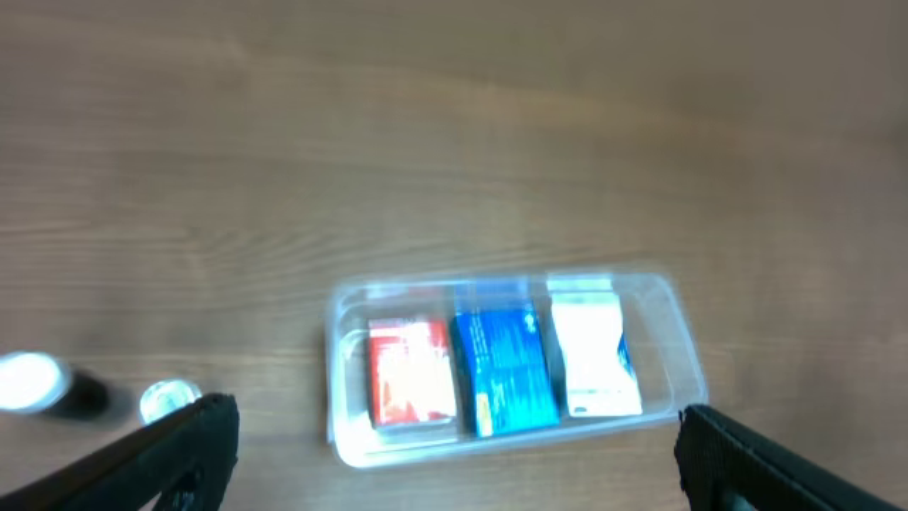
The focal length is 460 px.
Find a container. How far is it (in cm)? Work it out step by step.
Position in the image: (423, 298)
Edge pixels: (502, 276), (521, 447)
Apparent span = √((521 − 502)² + (447 − 276)²) = 172 px
Real span ≈ 17.3 cm
Depth = focal length × real span / apparent span = 460 × 17.3 / 172 = 46.3 cm
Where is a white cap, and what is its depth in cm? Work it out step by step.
Position in the image: (36, 376)
Edge pixels: (35, 352), (35, 412)
Apparent span = 412 − 352 = 60 px
Real span ≈ 3.6 cm
Depth = focal length × real span / apparent span = 460 × 3.6 / 60 = 27.6 cm
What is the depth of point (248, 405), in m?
0.39
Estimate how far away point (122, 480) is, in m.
0.06
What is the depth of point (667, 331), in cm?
53.7
